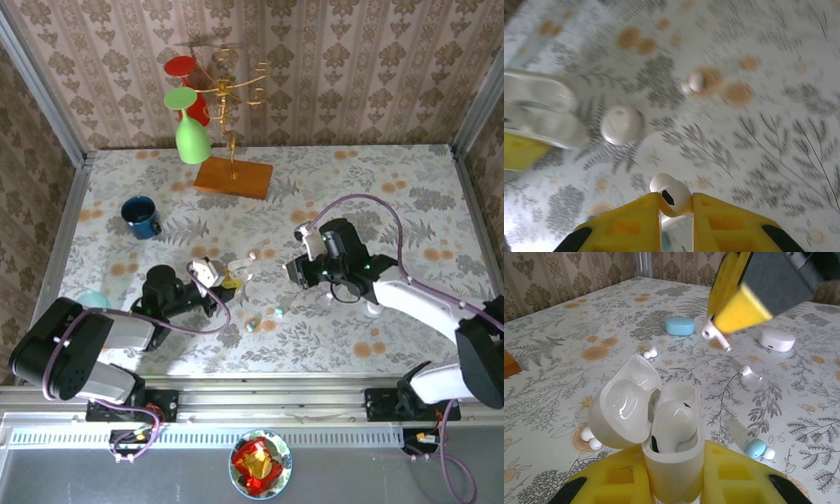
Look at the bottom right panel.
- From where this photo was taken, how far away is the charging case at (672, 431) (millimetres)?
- Estimated at 77 millimeters.
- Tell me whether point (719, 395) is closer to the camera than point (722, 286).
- no
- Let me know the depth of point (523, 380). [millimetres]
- Around 293 millimeters.
